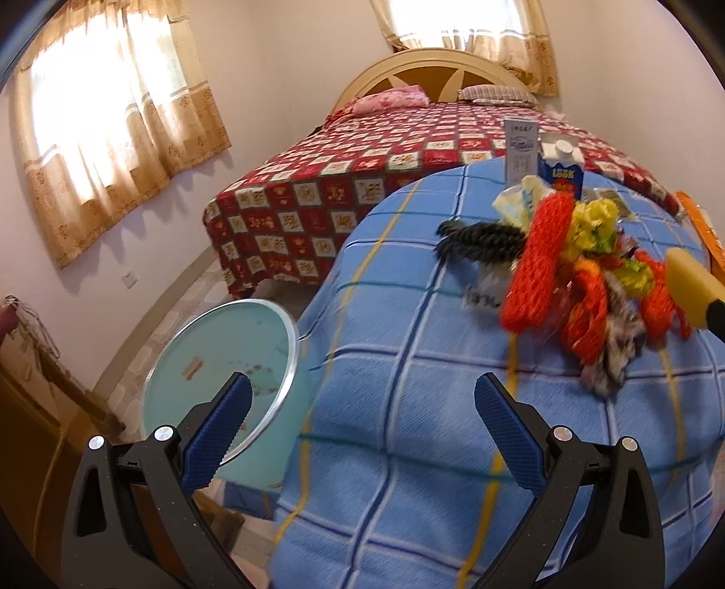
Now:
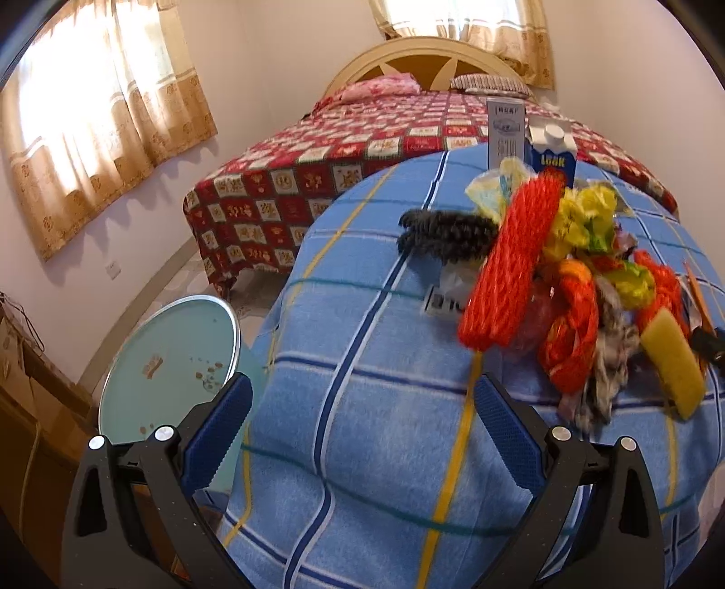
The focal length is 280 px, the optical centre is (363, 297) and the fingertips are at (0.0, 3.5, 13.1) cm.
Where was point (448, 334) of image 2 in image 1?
[487, 323]
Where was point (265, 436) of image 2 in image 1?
[328, 421]
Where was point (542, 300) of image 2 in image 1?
[562, 292]
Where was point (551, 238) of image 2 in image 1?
[565, 243]
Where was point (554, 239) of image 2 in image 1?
[567, 244]
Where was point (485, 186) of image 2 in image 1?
[509, 200]
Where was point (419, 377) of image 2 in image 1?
[469, 358]
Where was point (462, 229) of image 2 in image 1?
[499, 237]
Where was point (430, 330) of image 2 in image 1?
[472, 320]
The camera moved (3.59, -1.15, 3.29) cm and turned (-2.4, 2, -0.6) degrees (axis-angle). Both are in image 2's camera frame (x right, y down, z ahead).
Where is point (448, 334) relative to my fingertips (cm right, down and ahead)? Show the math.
Match in image 1: (487, 323)
Lens distortion: too large to triangulate
Estimated depth ≈ 18.5 cm
Right of the camera ≈ 5.9 cm
Down from the camera ≈ 2.6 cm
Offset = (right, down, depth) − fingertips = (5.9, 2.6, 18.5) − (0.0, 3.5, 13.1) = (5.9, -0.9, 5.4) cm
If I closed now, would that point be between the fingertips? no
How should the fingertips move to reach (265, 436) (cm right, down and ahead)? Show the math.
Match in image 1: (328, 421)
Lens distortion: too large to triangulate
Estimated depth ≈ 18.0 cm
Right of the camera ≈ -7.2 cm
Down from the camera ≈ 10.3 cm
Offset = (right, down, depth) − fingertips = (-7.2, 10.3, 18.0) − (0.0, 3.5, 13.1) = (-7.2, 6.8, 4.9) cm
If I closed now, would that point be between the fingertips? no
